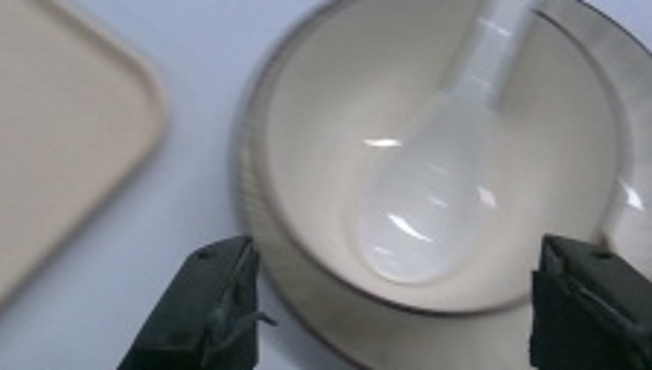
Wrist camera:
Please compute the straight-line distance between pixel column 403, row 275 and the bowl seen at column 321, row 138.
=> 5.7 cm.
If I'm looking through this camera, how far away is the bowl seen at column 321, row 138?
=> 22.9 cm.
How far off is pixel column 304, row 217 from pixel column 379, row 132?
=> 5.0 cm.
What's the depth to pixel column 304, row 217?
=> 21.1 cm.
From this vantage point, how far off is pixel column 403, row 275?
=> 22.5 cm.
Between pixel column 551, row 141 and pixel column 531, row 106, what's the distance?
=> 1.5 cm.
What distance is pixel column 551, row 141 from the camera at?
=> 22.2 cm.
distance camera pixel column 478, row 353
=> 22.6 cm.
